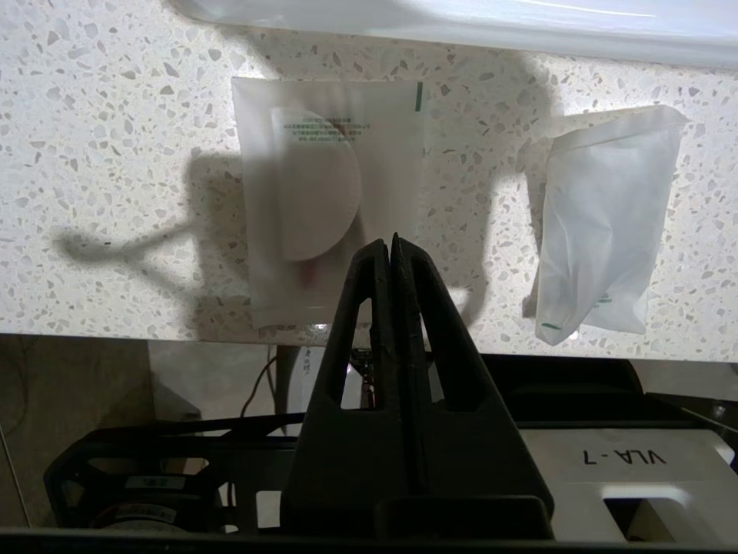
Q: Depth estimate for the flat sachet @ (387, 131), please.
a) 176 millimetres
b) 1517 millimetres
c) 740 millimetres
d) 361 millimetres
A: a)
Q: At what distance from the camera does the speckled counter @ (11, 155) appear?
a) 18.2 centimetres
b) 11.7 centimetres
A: a)
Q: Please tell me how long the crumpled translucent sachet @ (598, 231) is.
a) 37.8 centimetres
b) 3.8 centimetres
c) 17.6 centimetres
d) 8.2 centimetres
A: d)
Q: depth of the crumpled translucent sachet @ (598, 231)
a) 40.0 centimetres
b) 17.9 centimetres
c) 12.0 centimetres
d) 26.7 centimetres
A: b)
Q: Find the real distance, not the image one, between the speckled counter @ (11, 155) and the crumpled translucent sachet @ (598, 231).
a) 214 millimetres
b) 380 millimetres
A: a)
